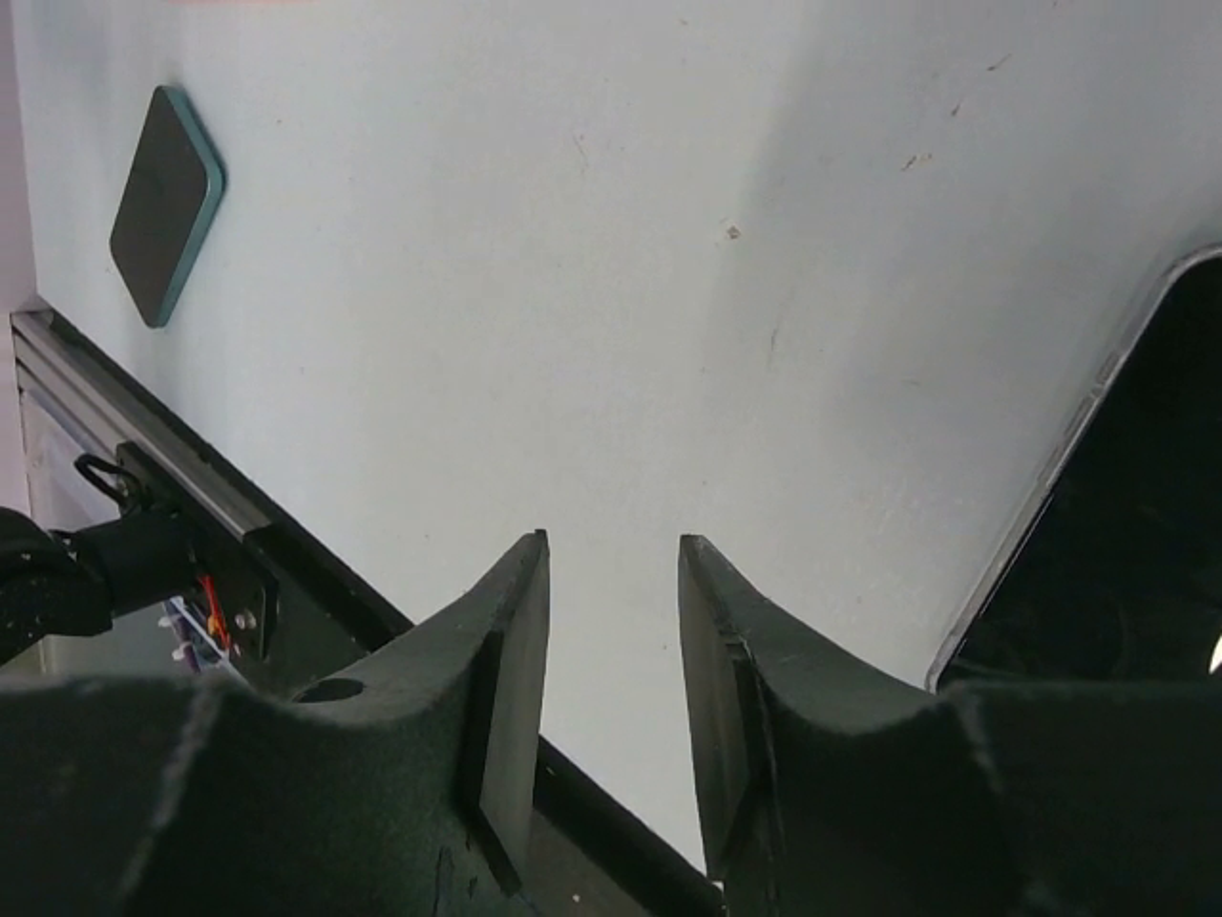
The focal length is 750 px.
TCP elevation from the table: 11.4cm
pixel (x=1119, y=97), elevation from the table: 0.0cm
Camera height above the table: 22.6cm
